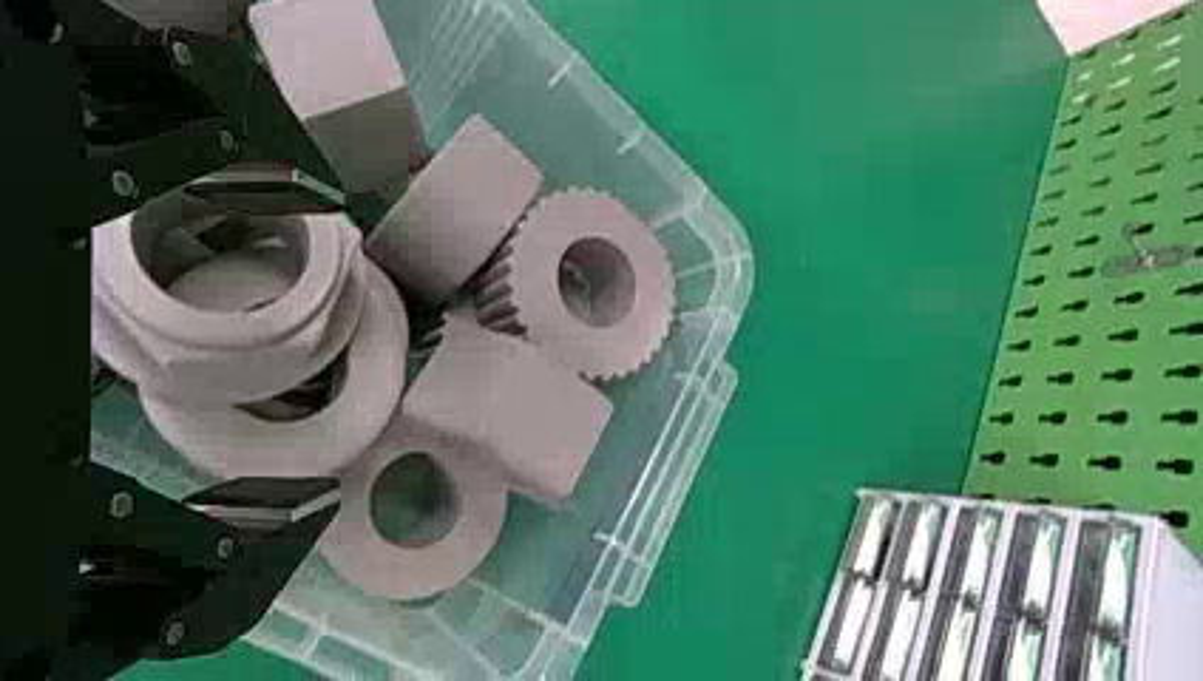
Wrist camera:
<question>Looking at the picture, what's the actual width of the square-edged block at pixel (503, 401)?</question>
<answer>0.049m</answer>
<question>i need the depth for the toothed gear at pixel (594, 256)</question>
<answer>0.361m</answer>
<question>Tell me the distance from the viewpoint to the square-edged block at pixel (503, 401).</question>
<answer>0.255m</answer>
